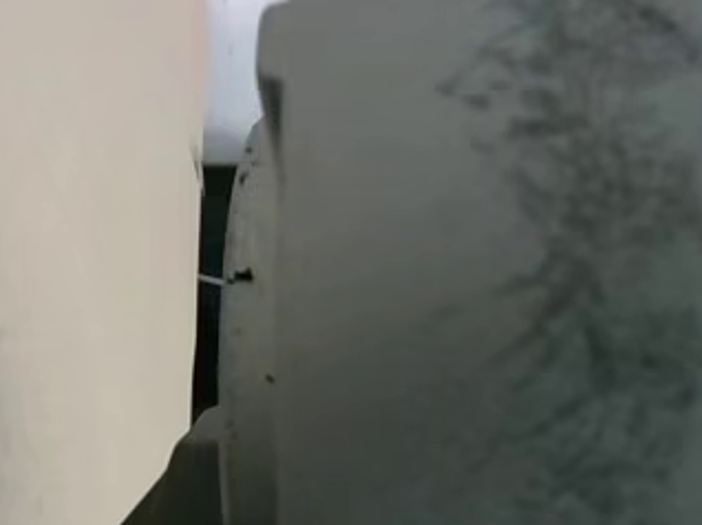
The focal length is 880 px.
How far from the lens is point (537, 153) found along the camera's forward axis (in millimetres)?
59

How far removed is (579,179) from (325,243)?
1.8 centimetres

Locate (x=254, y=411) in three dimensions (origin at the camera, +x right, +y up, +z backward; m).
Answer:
(-0.007, -0.012, -0.067)

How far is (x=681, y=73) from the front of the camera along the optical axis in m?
0.062

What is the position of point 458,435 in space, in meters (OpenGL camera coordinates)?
(0.007, -0.011, -0.056)

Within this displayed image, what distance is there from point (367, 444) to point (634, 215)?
0.024m

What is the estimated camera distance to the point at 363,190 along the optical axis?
5.9 cm

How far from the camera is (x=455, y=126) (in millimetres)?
60

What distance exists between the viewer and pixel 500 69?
6.2 cm

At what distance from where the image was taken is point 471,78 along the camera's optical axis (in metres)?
0.061

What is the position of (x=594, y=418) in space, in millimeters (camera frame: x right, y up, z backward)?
(16, -10, -55)

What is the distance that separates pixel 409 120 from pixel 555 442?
2.4 centimetres

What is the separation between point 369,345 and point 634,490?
2.0 centimetres

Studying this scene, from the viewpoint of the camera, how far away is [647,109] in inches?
2.39

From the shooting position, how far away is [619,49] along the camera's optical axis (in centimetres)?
6.2

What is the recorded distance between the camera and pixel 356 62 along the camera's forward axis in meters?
0.063

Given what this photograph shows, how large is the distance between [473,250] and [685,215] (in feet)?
0.048
